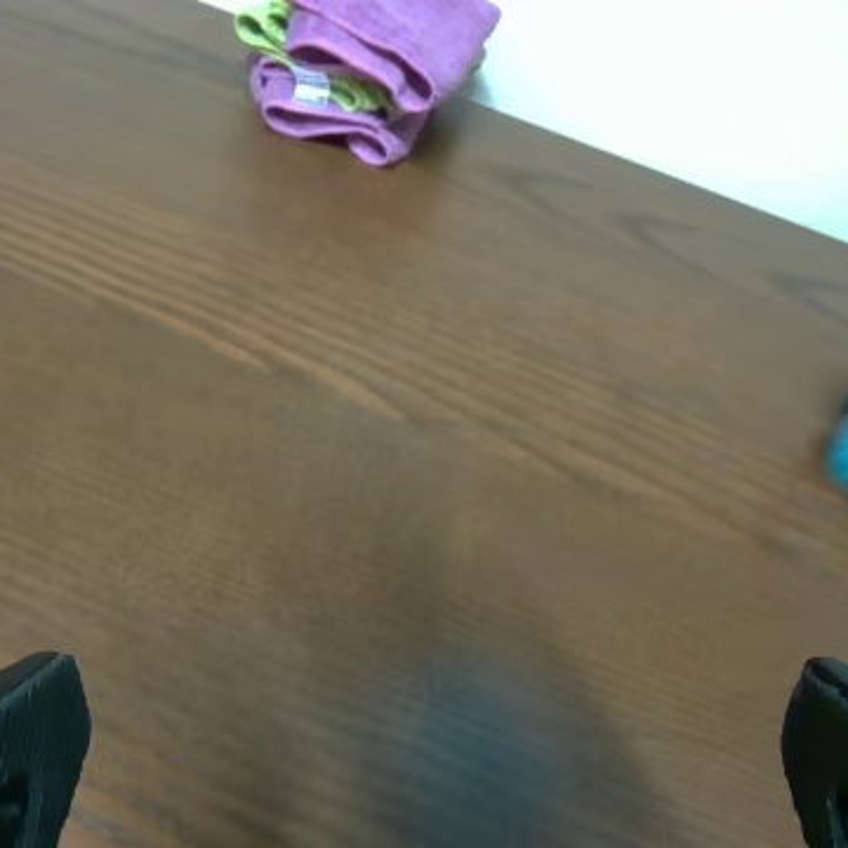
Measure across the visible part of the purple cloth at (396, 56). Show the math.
True size ~ 11.0 cm
Opposite edges: (293, 56), (479, 56)
Apparent size = 479 - 293 = 186 px
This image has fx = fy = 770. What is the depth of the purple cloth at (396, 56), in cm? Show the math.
Distance from the camera = focal length * true size / apparent size = 770 * 11.0 / 186 = 45.5 cm
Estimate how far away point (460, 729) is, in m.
0.239
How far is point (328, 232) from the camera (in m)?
0.407
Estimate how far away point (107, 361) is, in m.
0.304
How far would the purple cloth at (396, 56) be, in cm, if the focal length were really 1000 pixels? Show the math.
Distance from the camera = focal length * true size / apparent size = 1000 * 11.0 / 186 = 59.1 cm
